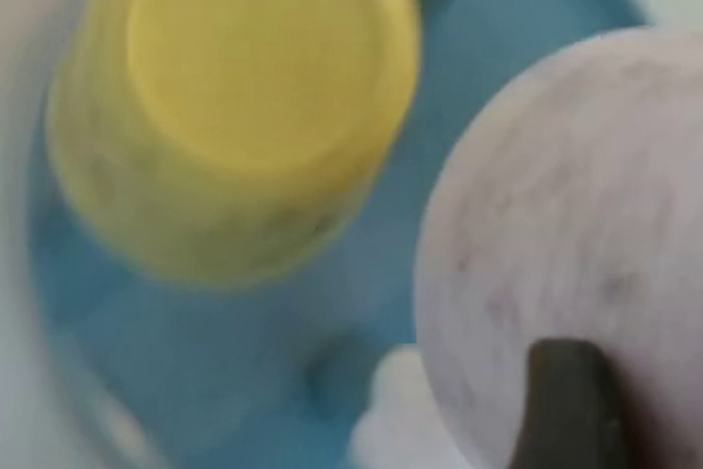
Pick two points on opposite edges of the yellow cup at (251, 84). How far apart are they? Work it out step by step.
Physical size ≈ 6.0 cm
Endpoints: (85, 9), (389, 148)
Size in the image = sqrt((389 - 85)^2 + (148 - 9)^2) = 334 px
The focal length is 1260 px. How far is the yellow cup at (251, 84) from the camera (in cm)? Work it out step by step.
Depth = focal length * physical size / size in the image = 1260 * 6.0 / 334 = 22.6 cm
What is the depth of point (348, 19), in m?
0.225
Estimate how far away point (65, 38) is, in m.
0.371
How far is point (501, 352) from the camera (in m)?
0.146
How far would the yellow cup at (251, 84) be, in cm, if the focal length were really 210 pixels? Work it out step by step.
Depth = focal length * physical size / size in the image = 210 * 6.0 / 334 = 3.8 cm
